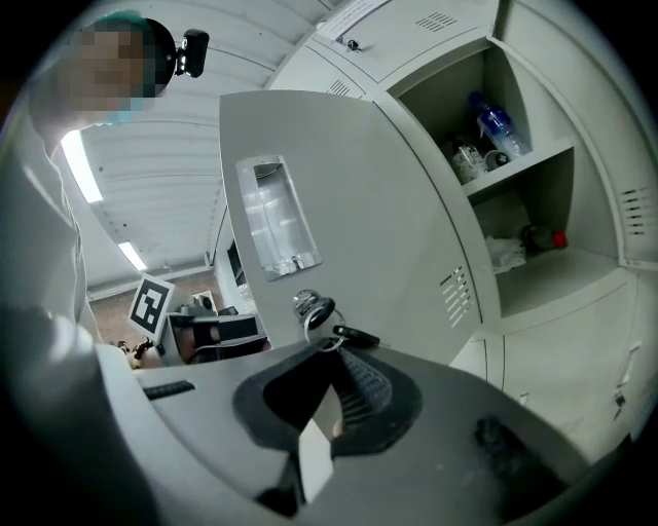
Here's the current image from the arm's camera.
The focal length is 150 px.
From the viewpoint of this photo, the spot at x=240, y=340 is 0.14 m away.
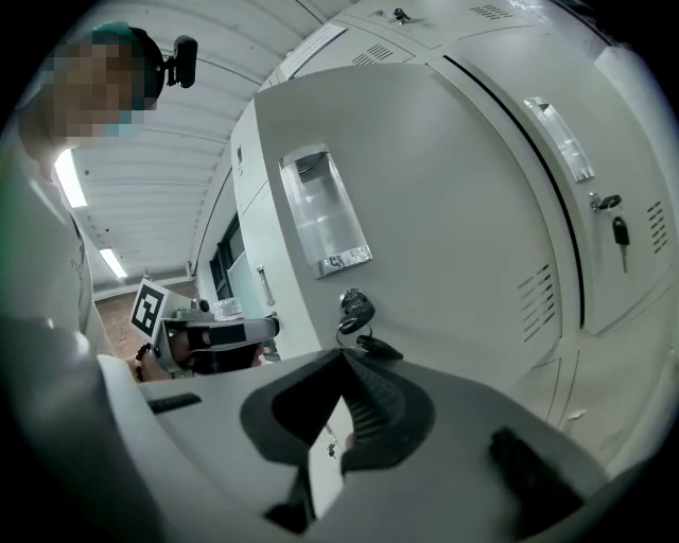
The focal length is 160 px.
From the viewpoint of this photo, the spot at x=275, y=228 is 0.34 m away.
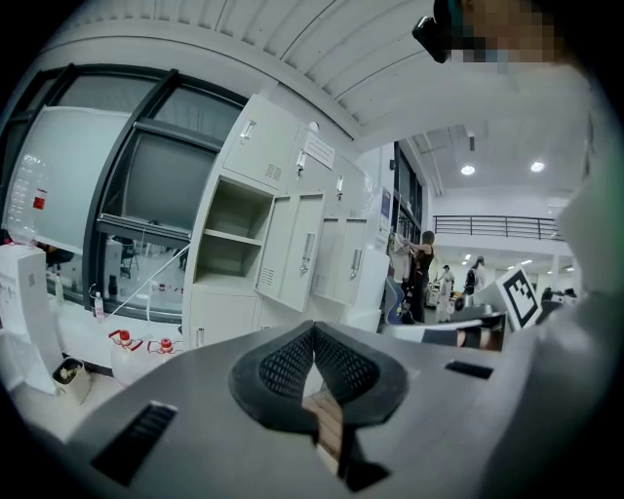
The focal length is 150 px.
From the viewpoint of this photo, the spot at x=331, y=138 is 1.45 m away.
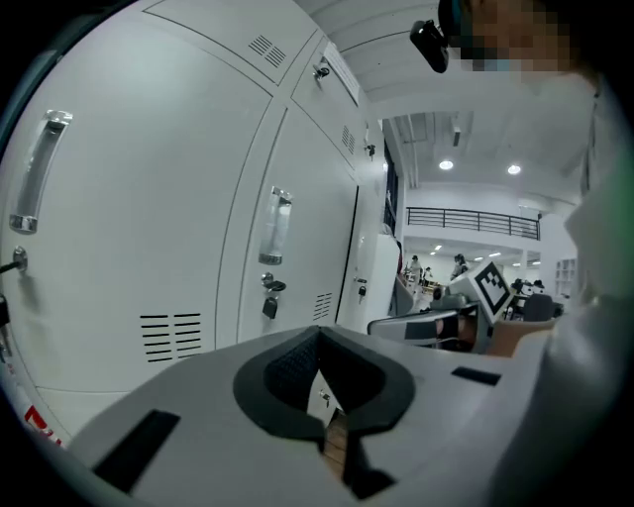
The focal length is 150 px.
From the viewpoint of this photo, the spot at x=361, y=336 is 0.09 m away.
